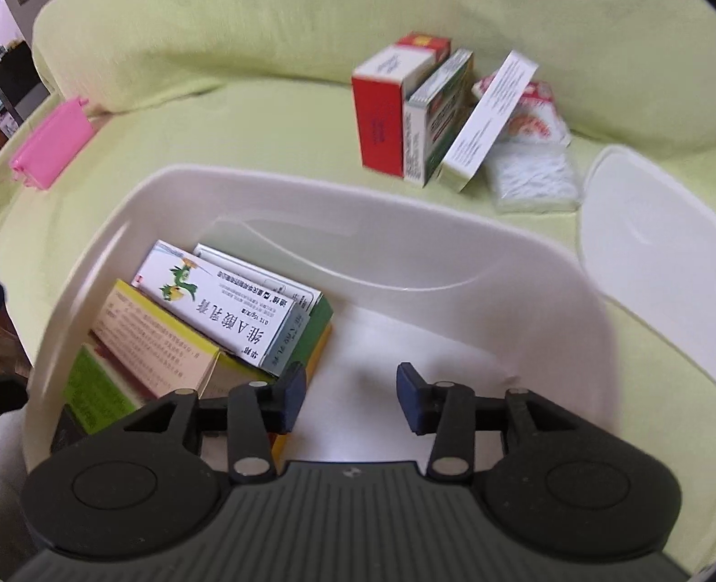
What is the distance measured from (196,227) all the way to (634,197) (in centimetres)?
41.1

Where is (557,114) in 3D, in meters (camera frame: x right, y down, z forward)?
(0.232, -0.203, 0.304)

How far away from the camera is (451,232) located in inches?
5.37

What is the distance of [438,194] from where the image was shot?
0.955 ft

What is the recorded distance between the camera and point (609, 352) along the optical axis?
9.6 cm

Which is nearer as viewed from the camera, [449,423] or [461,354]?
[449,423]

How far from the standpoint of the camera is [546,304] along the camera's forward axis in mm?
134

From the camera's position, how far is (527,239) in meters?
0.119

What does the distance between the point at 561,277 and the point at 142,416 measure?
0.150 metres

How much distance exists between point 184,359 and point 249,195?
0.095m

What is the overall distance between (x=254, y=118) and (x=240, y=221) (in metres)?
0.309

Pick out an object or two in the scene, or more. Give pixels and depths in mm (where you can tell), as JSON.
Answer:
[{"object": "tilted white box", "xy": [490, 119], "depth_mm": 215}, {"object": "clear packet", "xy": [531, 174]}, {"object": "green bird", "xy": [182, 285], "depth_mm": 189}, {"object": "green-and-white box", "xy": [431, 119], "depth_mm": 242}, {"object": "red box", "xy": [381, 119], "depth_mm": 255}, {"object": "white bin", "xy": [449, 224], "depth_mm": 133}]

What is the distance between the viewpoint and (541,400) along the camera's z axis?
81 mm

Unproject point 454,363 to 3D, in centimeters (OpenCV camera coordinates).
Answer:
(6.3, 4.7, 21.3)

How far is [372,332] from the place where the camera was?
0.230 m

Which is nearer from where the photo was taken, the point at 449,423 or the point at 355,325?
the point at 449,423

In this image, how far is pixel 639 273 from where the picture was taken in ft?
0.725

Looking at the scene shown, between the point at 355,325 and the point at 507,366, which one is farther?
the point at 355,325
